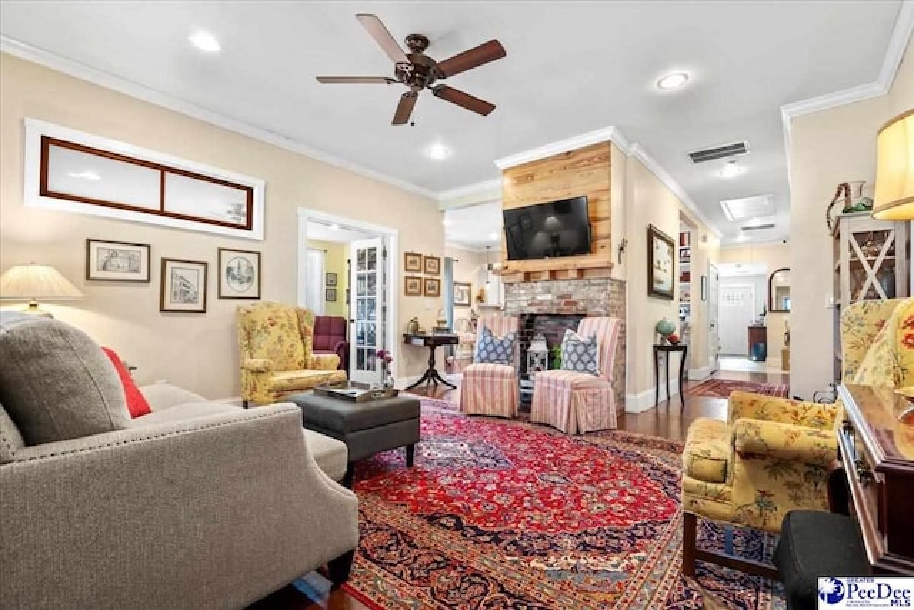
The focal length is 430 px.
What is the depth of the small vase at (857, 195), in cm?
304.2
